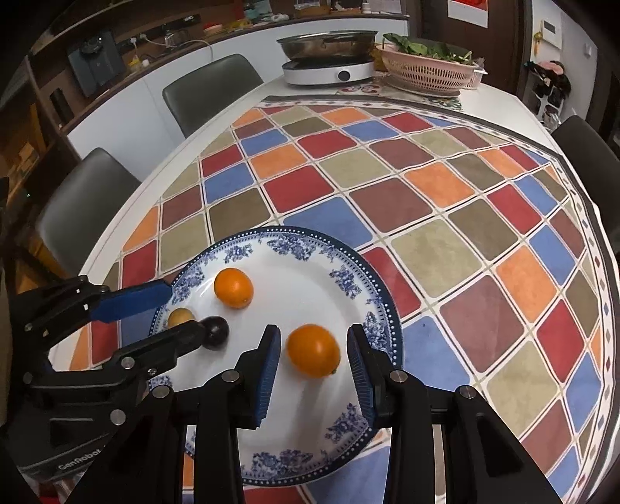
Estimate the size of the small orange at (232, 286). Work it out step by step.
Actual size ≈ 3.6 cm
Edge pixels: (217, 273), (250, 302)
Size in pixels = √((250 − 217)² + (302 − 273)²) = 44 px
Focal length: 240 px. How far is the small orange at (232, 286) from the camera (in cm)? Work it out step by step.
Depth = focal length × actual size ÷ size in pixels = 240 × 3.6 ÷ 44 = 19.6 cm
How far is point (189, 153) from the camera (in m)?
0.383
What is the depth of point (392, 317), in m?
0.161
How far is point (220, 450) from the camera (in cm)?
4.5
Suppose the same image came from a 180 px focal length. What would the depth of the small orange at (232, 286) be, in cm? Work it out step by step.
Depth = focal length × actual size ÷ size in pixels = 180 × 3.6 ÷ 44 = 14.7 cm
